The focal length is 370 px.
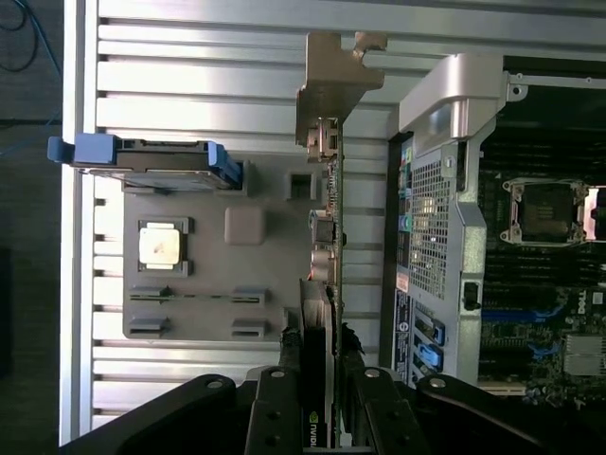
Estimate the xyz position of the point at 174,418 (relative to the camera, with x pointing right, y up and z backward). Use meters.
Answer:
(-0.029, -0.042, -0.084)

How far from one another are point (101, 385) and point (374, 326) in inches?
12.61

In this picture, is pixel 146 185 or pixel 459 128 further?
pixel 146 185

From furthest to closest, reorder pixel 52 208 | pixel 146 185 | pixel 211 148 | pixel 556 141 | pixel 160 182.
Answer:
pixel 52 208
pixel 556 141
pixel 146 185
pixel 160 182
pixel 211 148

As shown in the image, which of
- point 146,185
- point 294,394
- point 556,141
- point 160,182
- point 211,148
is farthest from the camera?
point 556,141

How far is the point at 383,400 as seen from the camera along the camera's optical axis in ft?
0.30

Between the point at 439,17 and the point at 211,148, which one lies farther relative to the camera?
the point at 439,17

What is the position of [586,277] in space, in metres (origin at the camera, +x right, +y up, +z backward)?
(0.319, -0.051, -0.413)

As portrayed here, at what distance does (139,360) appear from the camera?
42.4 centimetres

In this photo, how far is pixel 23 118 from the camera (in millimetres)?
1295

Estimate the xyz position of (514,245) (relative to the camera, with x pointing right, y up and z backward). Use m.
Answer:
(0.236, -0.016, -0.411)

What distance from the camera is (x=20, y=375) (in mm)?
1320

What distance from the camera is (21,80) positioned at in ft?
4.24

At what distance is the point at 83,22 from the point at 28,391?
1420mm

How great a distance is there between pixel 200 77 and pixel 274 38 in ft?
0.31

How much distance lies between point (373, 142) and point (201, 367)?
1.058 feet

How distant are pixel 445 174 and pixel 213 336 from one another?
0.971 ft

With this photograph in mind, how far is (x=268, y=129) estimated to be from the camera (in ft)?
1.37

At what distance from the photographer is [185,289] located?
414mm

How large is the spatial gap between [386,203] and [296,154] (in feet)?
0.37

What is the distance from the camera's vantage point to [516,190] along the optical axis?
0.41 meters

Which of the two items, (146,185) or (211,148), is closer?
(211,148)

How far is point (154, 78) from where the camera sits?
414mm
